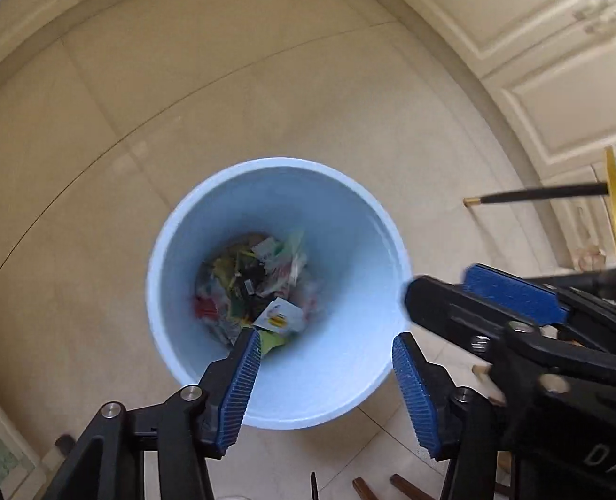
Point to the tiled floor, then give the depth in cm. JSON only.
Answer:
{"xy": [277, 98], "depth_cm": 62.2}

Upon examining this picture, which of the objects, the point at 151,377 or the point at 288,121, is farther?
the point at 288,121

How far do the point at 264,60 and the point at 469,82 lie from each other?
2.463 feet

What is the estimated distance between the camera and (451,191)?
747mm

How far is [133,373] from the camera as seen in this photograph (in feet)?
1.481

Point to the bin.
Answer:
(353, 385)

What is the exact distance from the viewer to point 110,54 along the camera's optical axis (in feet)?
1.619

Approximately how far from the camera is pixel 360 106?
69.3 centimetres

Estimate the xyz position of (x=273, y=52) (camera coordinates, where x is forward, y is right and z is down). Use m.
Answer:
(0.639, -0.090, -0.482)

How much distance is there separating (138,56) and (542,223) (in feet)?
4.498

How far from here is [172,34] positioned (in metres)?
0.555

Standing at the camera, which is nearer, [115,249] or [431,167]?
[115,249]

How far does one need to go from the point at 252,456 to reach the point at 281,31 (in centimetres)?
98.1

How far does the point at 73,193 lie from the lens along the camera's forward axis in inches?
17.54

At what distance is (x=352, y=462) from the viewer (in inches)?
21.80

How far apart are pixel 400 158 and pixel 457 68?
1.874ft

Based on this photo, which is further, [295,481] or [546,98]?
[546,98]

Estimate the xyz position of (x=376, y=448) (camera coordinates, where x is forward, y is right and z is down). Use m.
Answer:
(0.578, 0.149, 0.446)

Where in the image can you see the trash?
[254,291]

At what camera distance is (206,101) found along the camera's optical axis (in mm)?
565
